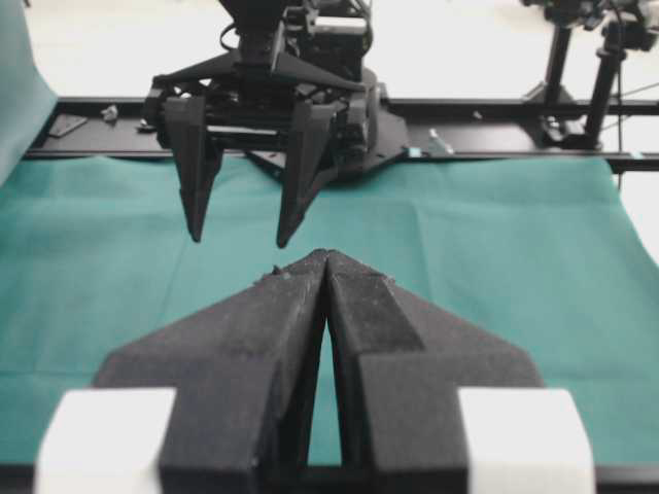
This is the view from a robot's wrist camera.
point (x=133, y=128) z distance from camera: 0.776 m.
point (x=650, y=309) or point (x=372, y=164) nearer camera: Point (x=650, y=309).
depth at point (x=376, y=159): 0.684 m.
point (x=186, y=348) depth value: 0.063 m.
